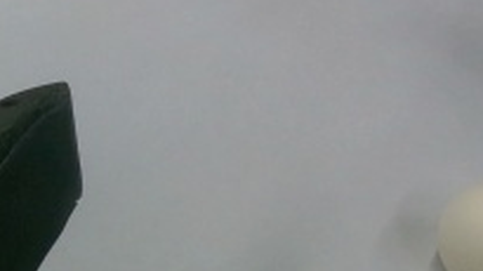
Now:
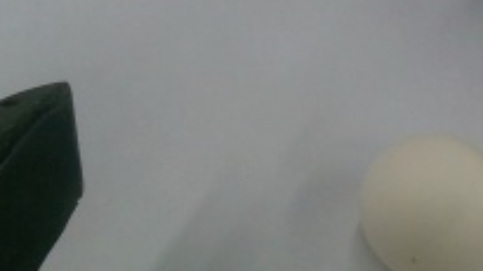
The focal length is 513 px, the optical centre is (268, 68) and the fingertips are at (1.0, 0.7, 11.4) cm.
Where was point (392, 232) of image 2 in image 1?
[464, 252]
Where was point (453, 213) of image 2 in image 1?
out of view
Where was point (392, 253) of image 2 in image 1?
[465, 269]
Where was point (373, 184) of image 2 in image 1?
[447, 217]
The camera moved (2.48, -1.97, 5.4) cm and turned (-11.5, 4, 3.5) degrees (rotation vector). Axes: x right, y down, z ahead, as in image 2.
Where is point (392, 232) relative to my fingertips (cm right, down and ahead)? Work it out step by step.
Match in image 1: (464, 252)
Lens distortion: small
Without the rotation = (464, 252) rotated by (11.5, -4, -3.5) degrees = (423, 129)
Shift in y = 129 - 232 = -103 px
Pixels from centre = 129 - 68 = 61 px
Depth = (focal length × move down - pixels from centre × move ahead) / shift = (513 × (-1.97) - 61 × 5.4) / (-103) = (-1010.61 - 329.4) / (-103) = -1340.01 / (-103) = 13.0 cm
Right of the camera = (x - centre x) × depth / focal length = (392 - 268) × 13.0 / 513 = 3.1 cm
Down from the camera = (y - centre y) × depth / focal length = (232 - 68) × 13.0 / 513 = 4.2 cm
Offset = (right, down, depth) - fingertips = (3.1, 4.2, 13.0) - (1.0, 0.7, 11.4) = (2.1, 3.5, 1.6) cm
Between the fingers? no
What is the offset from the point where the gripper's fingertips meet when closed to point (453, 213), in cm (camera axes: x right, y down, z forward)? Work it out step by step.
Match in image 1: out of view, so can't triangulate
Depth ≈ 12.7 cm
Right of the camera = (x - centre x) × depth / focal length = (453 - 268) × 12.7 / 513 = 4.6 cm
Down from the camera = (y - centre y) × depth / focal length = (213 - 68) × 12.7 / 513 = 3.6 cm
Offset = (right, down, depth) - fingertips = (4.6, 3.6, 12.7) - (1.0, 0.7, 11.4) = (3.6, 2.9, 1.3) cm
Between the fingers? no
